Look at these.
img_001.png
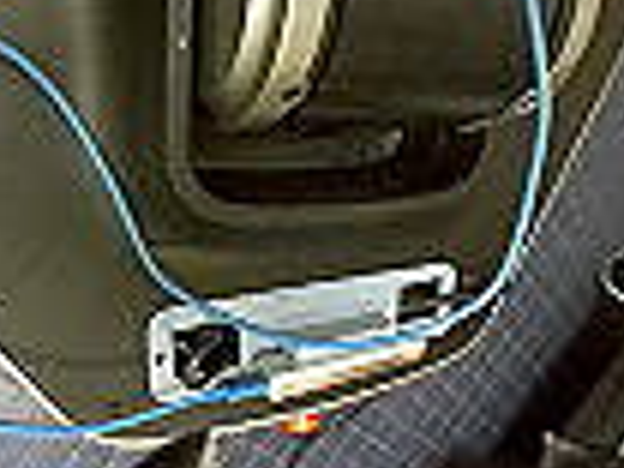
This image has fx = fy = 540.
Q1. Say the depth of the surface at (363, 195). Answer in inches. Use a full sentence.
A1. The estimated depth of the surface at (363, 195) from the camera is 12.2 inches.

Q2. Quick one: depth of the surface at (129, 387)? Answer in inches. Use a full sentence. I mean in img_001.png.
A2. The distance from the camera to the surface at (129, 387) is 10.5 inches.

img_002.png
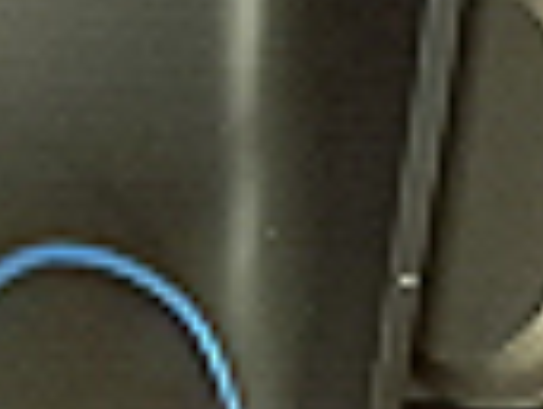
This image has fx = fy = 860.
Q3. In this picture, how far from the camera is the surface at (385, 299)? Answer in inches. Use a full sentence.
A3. The surface at (385, 299) appears at a camera distance of 8.5 inches.

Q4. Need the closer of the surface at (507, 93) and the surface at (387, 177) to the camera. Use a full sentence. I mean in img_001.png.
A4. Of the surface at (507, 93) and the surface at (387, 177), the shallower in depth is the surface at (507, 93).

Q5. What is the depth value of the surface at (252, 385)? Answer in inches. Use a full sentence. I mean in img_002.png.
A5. Measured from the camera, the surface at (252, 385) is 9.2 inches away.

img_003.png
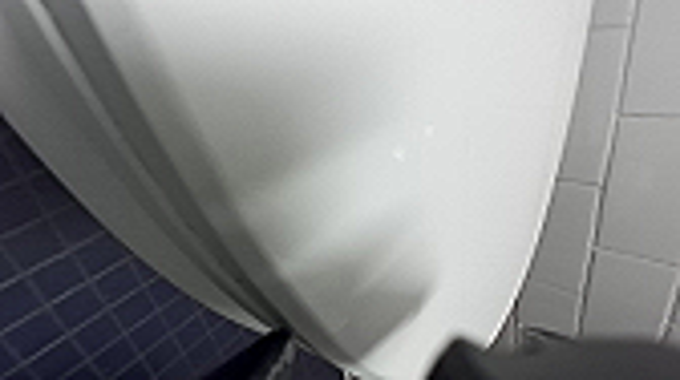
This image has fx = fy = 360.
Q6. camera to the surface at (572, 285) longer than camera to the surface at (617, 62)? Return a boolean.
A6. True

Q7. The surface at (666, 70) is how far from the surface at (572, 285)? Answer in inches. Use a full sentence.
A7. In the real scene, the surface at (572, 285) and the surface at (666, 70) are separated by 9.8 inches, point to point.

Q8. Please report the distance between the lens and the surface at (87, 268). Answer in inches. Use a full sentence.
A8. The distance from the camera to the surface at (87, 268) is 18.7 inches.

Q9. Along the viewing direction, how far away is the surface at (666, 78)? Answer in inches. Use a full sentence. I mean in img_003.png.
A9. The surface at (666, 78) has a depth from the camera of 11.7 inches.

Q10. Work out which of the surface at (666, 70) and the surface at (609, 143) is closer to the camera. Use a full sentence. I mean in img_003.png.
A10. Of the surface at (666, 70) and the surface at (609, 143), the shallower in depth is the surface at (666, 70).

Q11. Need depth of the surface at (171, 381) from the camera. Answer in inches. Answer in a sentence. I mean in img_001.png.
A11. The camera's distance to the surface at (171, 381) comes out to 10.8 inches.

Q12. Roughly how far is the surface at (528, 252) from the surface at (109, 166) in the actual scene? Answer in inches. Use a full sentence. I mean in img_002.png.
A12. The surface at (109, 166) lies at a distance from the surface at (528, 252) of about 4.0 inches.

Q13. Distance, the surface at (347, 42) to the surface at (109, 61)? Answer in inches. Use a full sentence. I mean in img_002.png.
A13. The surface at (347, 42) and the surface at (109, 61) sit about 2.3 inches from each other.

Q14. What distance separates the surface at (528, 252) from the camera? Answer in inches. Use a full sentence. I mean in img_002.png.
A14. The camera is separated from the surface at (528, 252) by 7.6 inches.

